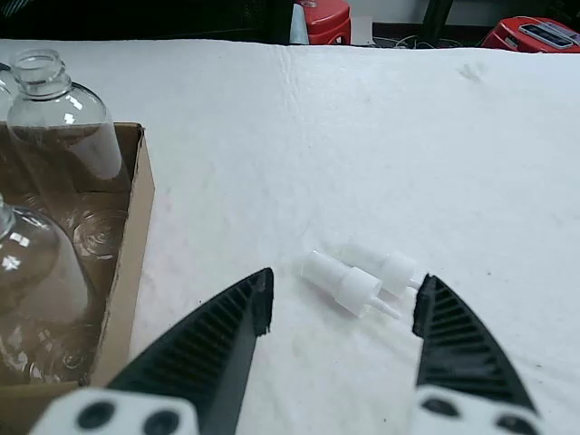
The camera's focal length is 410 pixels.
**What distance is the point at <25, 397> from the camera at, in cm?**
Roughly 14.6 centimetres.

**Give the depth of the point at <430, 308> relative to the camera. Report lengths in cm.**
11.6 centimetres.

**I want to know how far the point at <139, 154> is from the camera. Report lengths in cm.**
I'd estimate 22.5 centimetres.

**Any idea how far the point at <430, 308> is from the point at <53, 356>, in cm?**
Roughly 17.3 centimetres.

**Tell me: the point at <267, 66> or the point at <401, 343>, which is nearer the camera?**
The point at <401, 343> sits closer.

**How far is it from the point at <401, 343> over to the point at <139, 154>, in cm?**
I get 17.2 centimetres.

